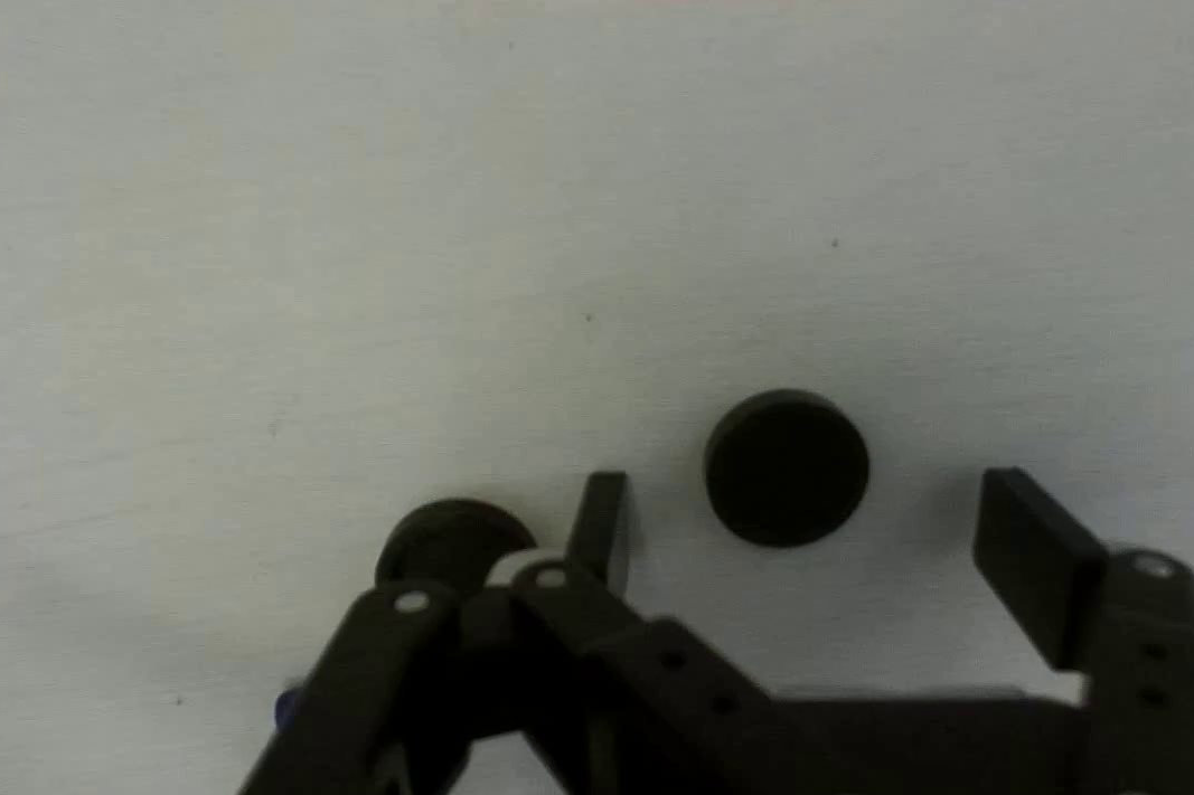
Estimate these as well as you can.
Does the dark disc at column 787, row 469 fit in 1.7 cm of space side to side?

no

